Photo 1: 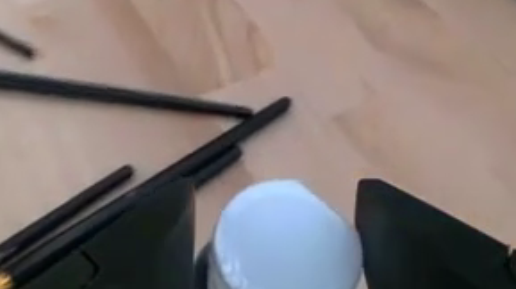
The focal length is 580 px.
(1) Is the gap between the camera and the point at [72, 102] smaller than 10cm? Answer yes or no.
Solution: no
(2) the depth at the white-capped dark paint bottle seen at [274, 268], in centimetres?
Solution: 10.2cm
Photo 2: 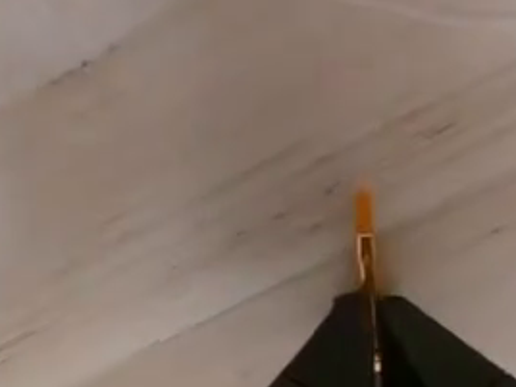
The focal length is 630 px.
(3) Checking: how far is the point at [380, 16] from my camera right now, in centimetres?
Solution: 8.7cm
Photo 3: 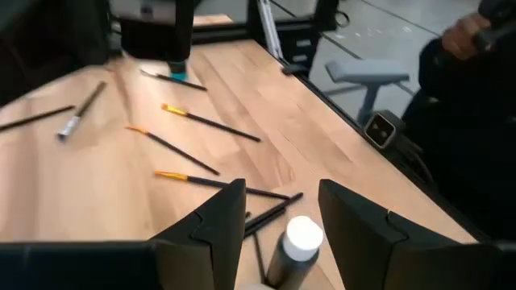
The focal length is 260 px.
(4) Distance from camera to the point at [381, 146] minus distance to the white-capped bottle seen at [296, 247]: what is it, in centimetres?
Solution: 21.7cm
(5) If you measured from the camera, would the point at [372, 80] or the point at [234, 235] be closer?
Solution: the point at [234, 235]
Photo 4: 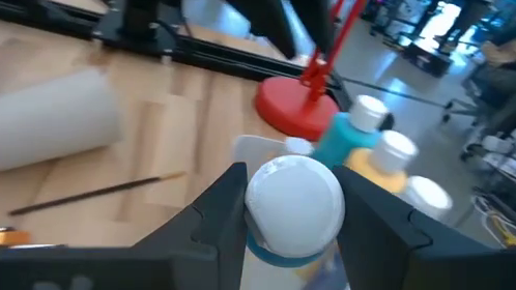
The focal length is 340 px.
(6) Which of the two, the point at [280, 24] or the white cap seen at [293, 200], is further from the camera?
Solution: the point at [280, 24]
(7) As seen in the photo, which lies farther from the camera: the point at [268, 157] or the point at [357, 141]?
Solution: the point at [268, 157]
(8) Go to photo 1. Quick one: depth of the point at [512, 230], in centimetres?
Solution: 23.5cm
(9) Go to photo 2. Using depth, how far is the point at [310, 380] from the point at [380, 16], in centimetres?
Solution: 5.0cm
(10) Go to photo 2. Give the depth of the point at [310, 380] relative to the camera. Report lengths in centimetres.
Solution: 7.2cm
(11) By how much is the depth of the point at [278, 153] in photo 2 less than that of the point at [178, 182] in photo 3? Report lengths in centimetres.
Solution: 23.4cm
